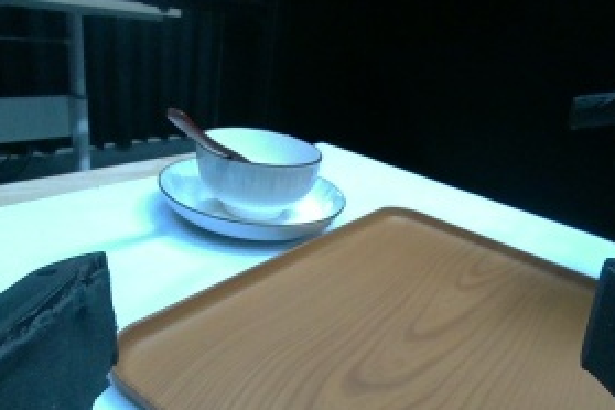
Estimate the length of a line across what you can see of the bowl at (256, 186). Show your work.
Real span ≈ 10.3 cm
Edge pixels: (199, 174), (316, 174)
Apparent span = 316 - 199 = 117 px
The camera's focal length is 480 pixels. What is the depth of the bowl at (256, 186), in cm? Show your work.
Depth = focal length * real span / apparent span = 480 * 10.3 / 117 = 42.3 cm
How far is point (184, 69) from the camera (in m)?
2.498
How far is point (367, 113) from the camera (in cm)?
142.8
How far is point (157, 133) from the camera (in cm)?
254.8
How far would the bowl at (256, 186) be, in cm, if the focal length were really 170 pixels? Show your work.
Depth = focal length * real span / apparent span = 170 * 10.3 / 117 = 15.0 cm
